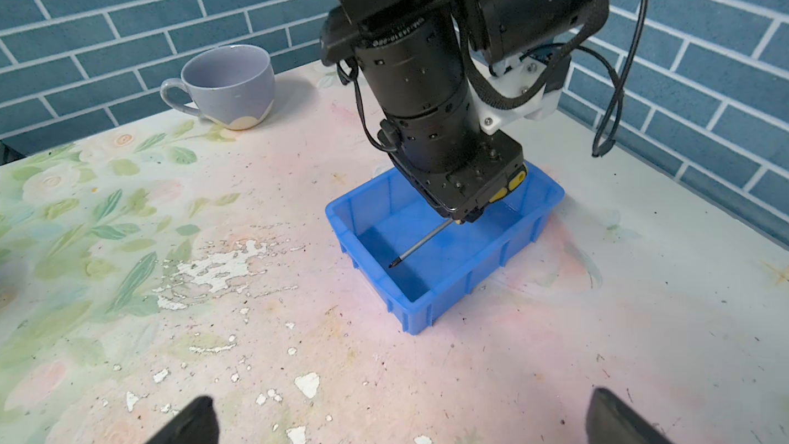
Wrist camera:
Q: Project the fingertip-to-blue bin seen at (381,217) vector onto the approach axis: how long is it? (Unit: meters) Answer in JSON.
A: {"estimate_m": 0.298}
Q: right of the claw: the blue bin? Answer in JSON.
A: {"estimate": false}
